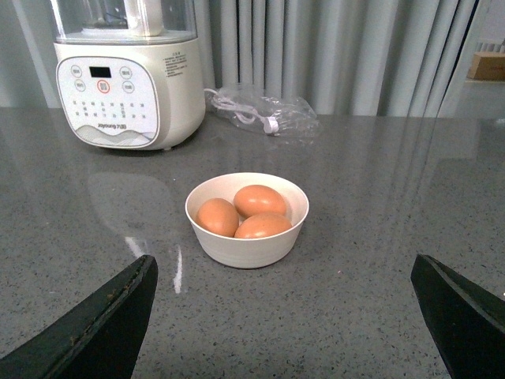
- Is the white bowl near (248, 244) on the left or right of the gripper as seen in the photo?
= left
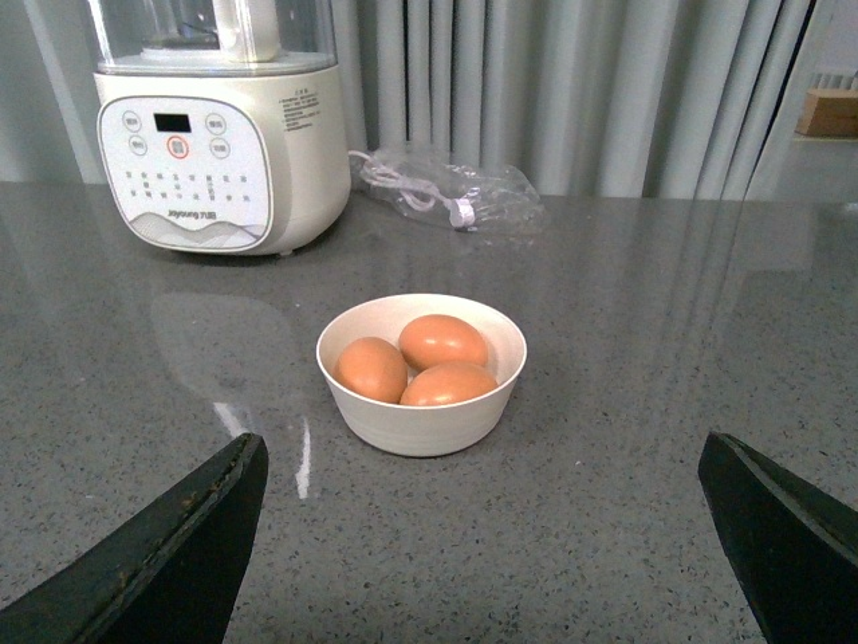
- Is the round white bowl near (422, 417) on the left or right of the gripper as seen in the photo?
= left
